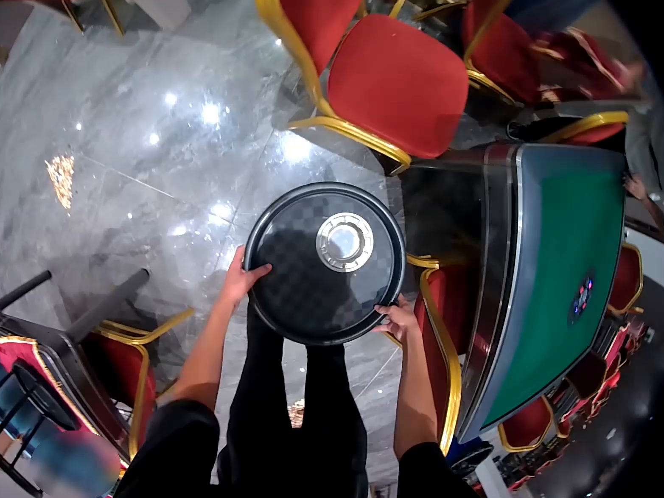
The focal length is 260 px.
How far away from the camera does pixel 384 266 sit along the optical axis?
614 millimetres

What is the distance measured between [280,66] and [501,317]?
3.723ft

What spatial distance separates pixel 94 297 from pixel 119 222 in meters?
0.484

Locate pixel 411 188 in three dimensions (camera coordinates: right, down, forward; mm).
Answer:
(357, -263, 1108)

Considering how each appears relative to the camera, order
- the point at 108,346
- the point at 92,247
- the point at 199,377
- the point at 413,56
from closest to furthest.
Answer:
the point at 199,377
the point at 413,56
the point at 108,346
the point at 92,247

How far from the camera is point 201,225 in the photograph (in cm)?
103.8

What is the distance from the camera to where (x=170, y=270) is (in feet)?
3.424

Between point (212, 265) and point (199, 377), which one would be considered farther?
point (212, 265)

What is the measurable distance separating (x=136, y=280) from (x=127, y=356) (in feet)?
1.219

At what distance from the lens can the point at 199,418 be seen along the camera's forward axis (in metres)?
0.251

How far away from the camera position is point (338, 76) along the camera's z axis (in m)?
0.633

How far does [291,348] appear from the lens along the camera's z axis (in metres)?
1.272

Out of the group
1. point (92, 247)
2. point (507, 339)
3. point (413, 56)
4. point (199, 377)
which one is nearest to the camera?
point (199, 377)

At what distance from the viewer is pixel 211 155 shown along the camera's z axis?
37.51 inches

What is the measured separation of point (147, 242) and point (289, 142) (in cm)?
79.0

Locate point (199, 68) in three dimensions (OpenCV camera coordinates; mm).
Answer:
(-522, -763, 792)

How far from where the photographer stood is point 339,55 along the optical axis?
0.607 m

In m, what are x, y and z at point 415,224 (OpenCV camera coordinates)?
(0.377, -0.106, 1.123)

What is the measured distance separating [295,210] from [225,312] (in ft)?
0.841

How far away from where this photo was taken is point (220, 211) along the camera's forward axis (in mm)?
1036

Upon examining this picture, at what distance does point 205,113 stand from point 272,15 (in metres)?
0.805
